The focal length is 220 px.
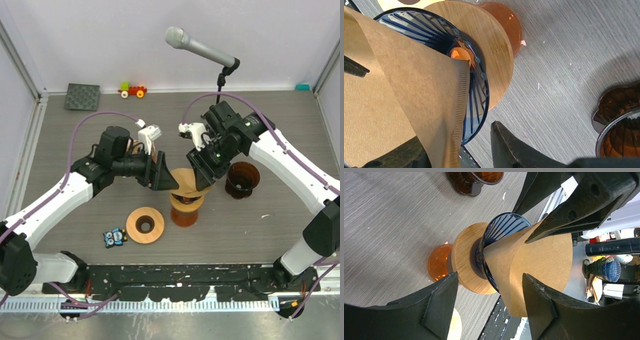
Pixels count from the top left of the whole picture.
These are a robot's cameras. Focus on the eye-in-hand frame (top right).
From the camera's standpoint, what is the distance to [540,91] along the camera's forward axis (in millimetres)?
318

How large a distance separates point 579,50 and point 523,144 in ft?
0.729

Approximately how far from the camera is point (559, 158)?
0.349 metres

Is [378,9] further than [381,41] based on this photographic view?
Yes

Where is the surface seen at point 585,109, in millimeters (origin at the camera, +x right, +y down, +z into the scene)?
(129, 36, 310)

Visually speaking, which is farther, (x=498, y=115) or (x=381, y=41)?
(x=498, y=115)

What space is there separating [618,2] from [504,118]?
0.689 feet

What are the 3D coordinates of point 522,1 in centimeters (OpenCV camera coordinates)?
(3.8, -10.3, 28.3)

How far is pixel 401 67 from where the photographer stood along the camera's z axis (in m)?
0.092

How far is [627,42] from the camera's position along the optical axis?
10.61 inches

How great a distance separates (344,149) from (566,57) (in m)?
0.265

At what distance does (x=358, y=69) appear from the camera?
10.8 centimetres

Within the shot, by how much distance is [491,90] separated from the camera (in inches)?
6.98

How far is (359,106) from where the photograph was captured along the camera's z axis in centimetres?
12.7

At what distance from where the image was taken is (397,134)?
13.8 centimetres

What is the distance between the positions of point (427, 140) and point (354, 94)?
0.065m

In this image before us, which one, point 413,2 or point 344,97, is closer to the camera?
point 344,97
